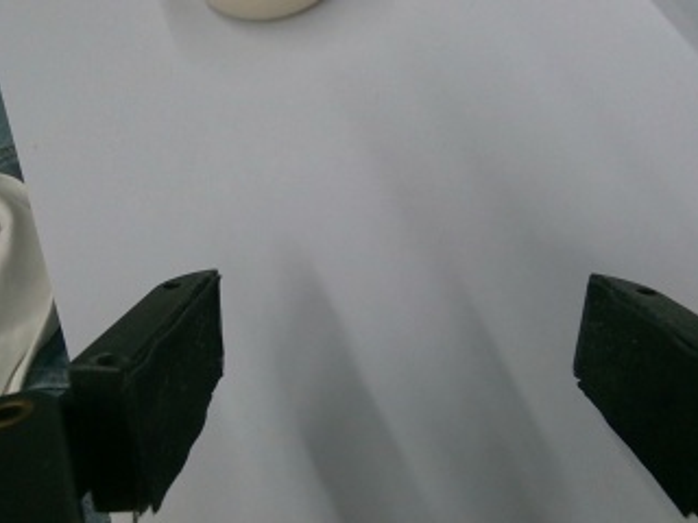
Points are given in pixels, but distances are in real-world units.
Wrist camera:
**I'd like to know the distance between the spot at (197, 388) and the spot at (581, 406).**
0.09 m

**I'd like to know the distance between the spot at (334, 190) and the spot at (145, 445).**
0.09 m

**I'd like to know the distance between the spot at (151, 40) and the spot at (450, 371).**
0.15 m

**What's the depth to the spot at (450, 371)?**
0.12 m

